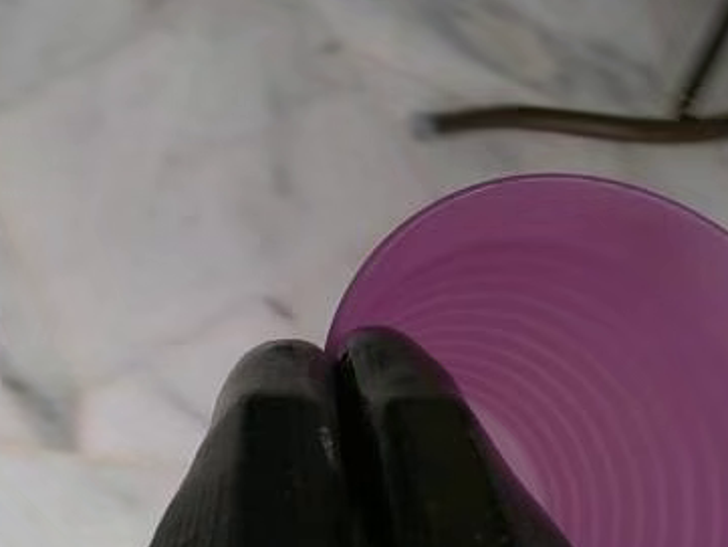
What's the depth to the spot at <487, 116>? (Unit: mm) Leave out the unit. 839
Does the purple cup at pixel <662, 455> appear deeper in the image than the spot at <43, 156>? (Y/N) N
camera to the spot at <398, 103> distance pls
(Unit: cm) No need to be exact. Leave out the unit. 84
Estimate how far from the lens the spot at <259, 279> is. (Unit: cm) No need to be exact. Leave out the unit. 79
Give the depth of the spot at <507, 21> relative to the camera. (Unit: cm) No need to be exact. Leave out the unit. 88
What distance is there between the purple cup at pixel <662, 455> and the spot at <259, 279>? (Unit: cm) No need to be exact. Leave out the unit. 66
